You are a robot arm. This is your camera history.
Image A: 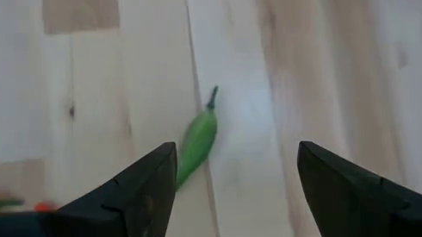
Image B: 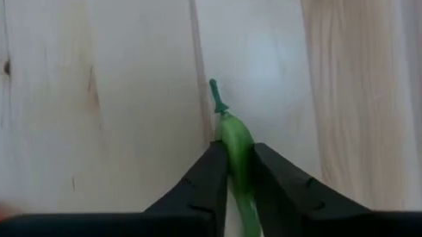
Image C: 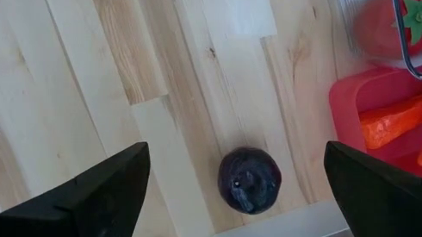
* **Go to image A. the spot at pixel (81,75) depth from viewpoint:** 17.0 cm
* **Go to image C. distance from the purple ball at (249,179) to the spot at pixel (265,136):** 6.5 cm
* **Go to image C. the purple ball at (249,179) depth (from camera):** 27.2 cm
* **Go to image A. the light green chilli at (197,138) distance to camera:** 16.1 cm
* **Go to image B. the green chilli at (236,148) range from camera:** 10.4 cm
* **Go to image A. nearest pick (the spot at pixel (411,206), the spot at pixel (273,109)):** the spot at pixel (411,206)
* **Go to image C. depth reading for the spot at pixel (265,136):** 31.8 cm
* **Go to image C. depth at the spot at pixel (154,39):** 29.0 cm
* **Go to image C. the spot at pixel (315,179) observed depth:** 33.2 cm
